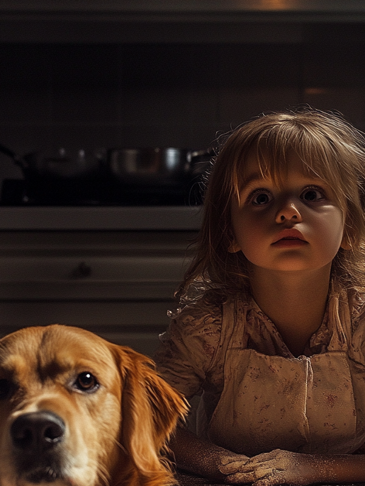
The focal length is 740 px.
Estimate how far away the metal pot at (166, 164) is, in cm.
234.4
